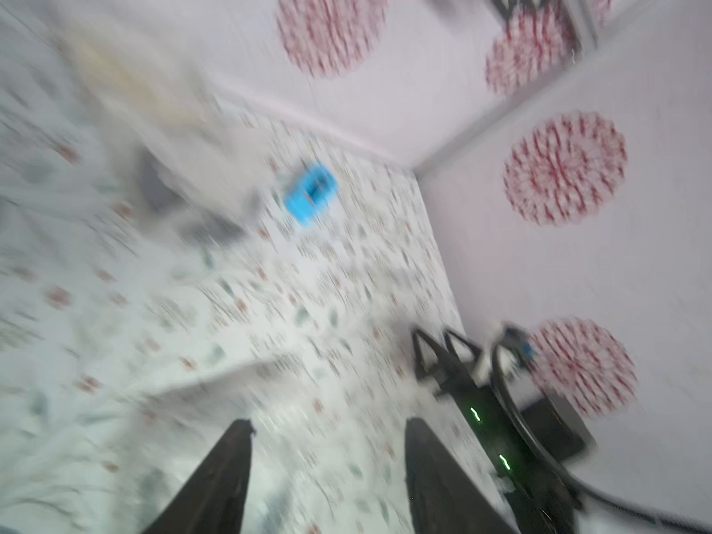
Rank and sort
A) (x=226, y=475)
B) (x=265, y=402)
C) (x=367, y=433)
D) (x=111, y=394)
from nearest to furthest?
1. (x=226, y=475)
2. (x=111, y=394)
3. (x=265, y=402)
4. (x=367, y=433)

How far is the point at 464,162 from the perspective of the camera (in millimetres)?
811

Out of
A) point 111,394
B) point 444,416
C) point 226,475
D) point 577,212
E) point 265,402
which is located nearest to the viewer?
point 226,475

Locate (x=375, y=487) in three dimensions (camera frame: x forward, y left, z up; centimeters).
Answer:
(39.5, -2.4, -26.9)

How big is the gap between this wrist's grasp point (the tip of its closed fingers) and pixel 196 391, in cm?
26.7

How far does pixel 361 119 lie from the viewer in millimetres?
622

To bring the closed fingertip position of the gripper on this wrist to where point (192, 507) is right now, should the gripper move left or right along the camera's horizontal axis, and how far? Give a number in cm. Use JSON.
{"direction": "left", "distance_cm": 3.1}

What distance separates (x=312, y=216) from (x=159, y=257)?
0.227 meters

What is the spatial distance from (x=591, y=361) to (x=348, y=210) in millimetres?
573

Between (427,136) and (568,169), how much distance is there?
0.305 meters

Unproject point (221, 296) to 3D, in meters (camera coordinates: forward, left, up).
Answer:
(0.346, 0.161, -0.032)

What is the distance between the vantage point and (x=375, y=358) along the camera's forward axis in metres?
0.467

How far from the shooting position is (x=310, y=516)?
329mm

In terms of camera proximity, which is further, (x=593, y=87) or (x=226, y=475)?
(x=593, y=87)

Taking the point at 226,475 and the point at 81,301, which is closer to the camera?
the point at 226,475

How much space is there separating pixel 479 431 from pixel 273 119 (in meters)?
0.545

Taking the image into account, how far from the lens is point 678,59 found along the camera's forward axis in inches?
21.30

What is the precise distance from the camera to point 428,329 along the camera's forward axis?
574 mm

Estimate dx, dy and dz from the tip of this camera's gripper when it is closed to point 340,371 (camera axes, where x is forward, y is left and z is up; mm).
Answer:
(323, 19, -87)

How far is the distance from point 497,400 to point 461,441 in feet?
0.622

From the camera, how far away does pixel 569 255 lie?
0.658 m

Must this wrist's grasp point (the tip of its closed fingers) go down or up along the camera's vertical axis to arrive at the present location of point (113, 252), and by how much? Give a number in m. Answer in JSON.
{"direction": "up", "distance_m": 0.063}

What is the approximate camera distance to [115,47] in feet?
1.080

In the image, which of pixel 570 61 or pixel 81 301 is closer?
pixel 81 301

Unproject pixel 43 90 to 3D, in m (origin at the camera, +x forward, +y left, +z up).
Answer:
(0.296, 0.330, 0.175)

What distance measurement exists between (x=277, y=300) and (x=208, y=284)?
0.088 m

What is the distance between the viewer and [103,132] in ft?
1.048
